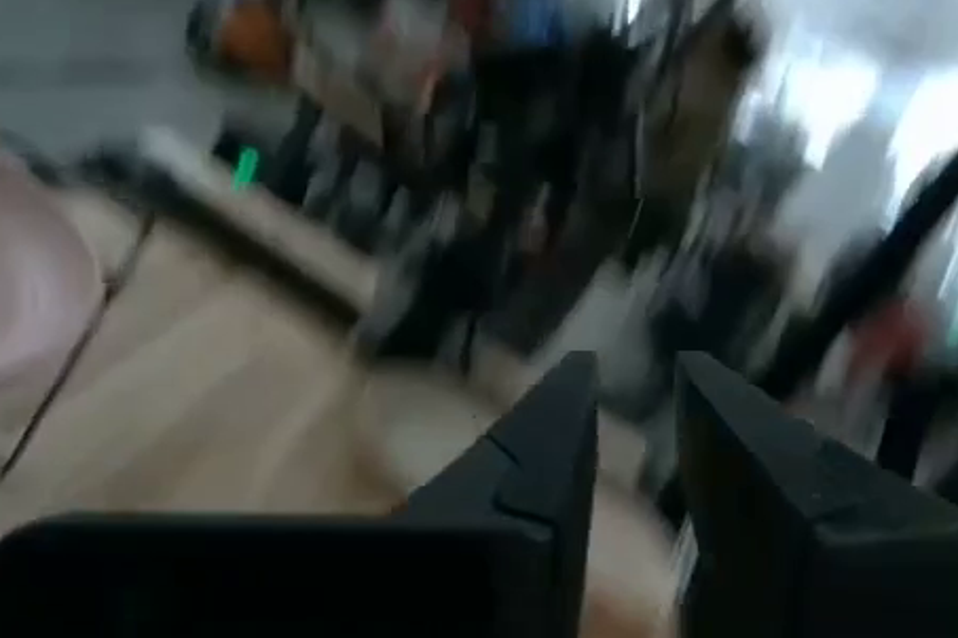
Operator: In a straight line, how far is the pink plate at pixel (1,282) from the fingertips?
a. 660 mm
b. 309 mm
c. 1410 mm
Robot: b
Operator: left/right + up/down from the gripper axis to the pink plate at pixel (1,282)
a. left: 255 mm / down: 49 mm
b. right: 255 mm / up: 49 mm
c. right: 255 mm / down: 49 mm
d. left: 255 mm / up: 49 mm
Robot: a
